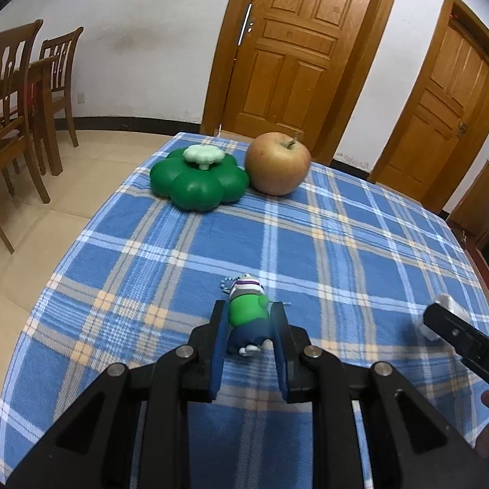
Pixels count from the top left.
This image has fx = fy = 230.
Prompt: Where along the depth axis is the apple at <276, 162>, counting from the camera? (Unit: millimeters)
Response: Approximately 207 millimeters.

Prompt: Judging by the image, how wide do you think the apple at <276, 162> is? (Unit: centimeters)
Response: Around 6.4 centimeters, I'd say.

